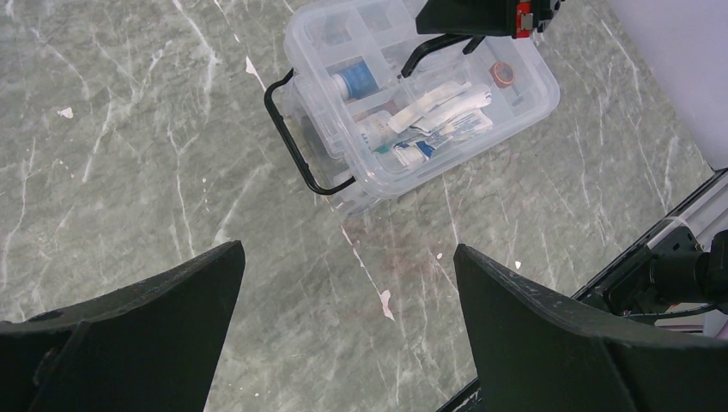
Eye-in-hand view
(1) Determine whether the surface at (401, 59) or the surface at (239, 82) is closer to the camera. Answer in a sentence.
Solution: Measured from the camera, the closer of the surface at (401, 59) and the surface at (239, 82) is the surface at (401, 59).
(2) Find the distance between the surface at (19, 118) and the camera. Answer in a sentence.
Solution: The range from the camera to the surface at (19, 118) is 33.0 cm.
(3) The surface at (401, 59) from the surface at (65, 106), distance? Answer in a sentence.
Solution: The Euclidean distance from the surface at (401, 59) to the surface at (65, 106) measures 31.4 cm.
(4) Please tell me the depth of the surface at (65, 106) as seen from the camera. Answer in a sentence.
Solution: In camera coordinates, the surface at (65, 106) has a depth of 34.3 cm.
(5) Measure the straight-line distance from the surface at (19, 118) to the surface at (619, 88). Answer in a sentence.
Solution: The distance from the surface at (19, 118) to the surface at (619, 88) is 76.1 cm.
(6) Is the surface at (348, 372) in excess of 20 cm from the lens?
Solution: yes
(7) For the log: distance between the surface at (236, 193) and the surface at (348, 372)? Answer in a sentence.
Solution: The distance of the surface at (236, 193) from the surface at (348, 372) is about 21.1 cm.
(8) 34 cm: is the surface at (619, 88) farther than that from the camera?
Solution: yes
